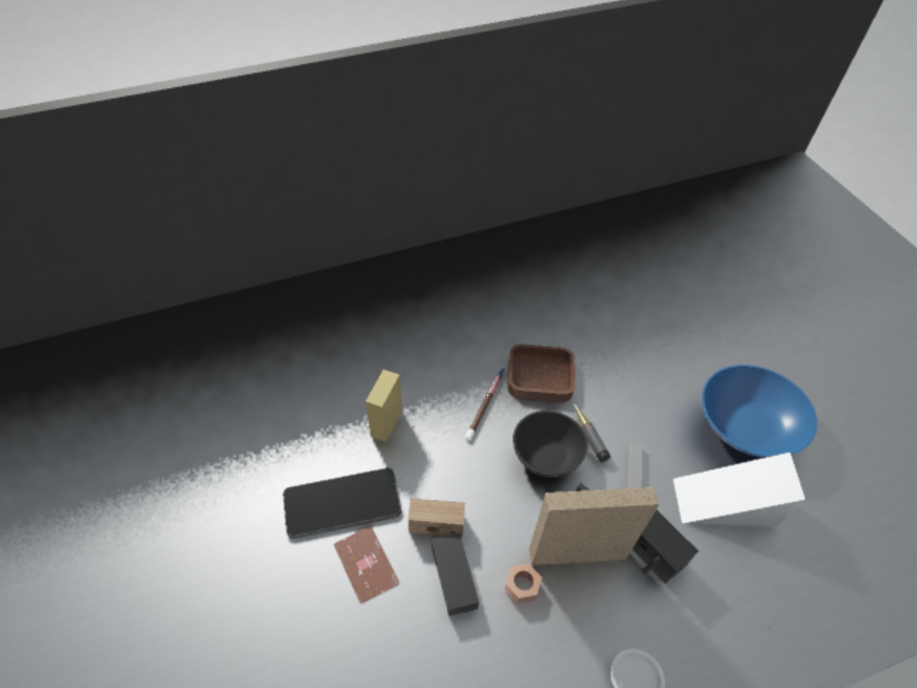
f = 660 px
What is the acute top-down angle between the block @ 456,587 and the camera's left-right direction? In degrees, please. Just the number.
75
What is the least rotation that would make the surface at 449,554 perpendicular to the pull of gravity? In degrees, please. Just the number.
0
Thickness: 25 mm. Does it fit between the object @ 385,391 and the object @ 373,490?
Yes.
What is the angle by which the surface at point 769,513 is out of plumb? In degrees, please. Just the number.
0
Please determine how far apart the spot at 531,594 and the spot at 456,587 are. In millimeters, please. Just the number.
90
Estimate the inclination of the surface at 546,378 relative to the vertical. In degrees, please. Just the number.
90
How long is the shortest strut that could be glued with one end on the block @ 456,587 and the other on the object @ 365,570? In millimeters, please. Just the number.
48
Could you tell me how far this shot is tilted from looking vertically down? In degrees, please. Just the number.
40
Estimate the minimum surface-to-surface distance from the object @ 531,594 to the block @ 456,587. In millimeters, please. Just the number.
38
